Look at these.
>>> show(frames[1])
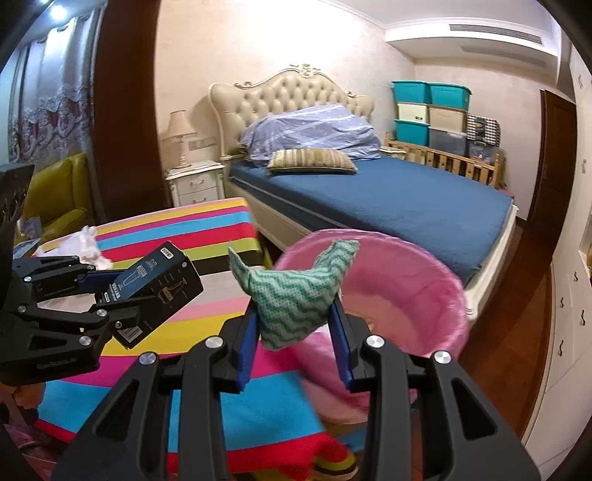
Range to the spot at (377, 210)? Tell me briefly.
Close to 0.83m.

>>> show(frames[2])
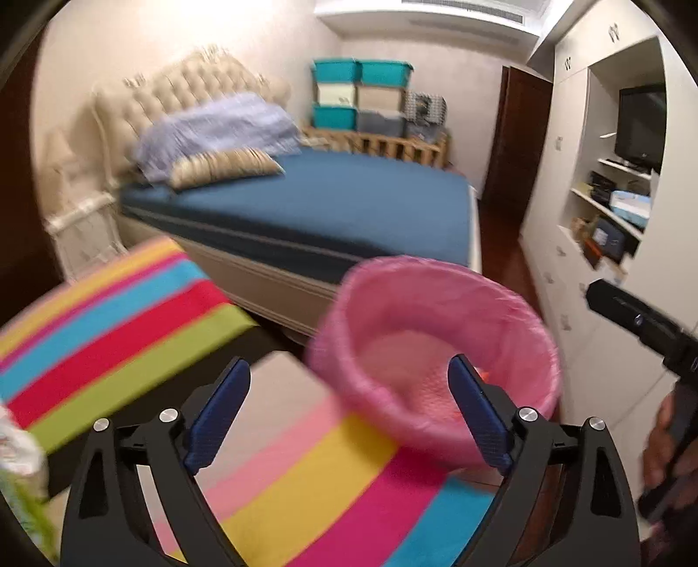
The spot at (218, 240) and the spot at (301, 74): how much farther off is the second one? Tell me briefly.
Approximately 1.54m.

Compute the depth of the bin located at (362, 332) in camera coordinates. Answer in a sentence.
I'd estimate 0.34m.

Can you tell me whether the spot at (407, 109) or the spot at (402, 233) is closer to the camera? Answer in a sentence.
The spot at (402, 233) is closest.

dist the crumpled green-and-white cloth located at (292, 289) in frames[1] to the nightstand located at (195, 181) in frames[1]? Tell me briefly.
Approximately 1.76m.

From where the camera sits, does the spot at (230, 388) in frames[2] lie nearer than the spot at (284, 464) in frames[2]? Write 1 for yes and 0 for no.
1

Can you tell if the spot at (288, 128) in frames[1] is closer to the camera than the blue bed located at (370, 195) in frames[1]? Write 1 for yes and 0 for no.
0

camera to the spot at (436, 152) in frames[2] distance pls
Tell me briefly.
Looks like 2.60m.

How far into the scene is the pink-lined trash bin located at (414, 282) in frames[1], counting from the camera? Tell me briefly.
Roughly 0.31m.

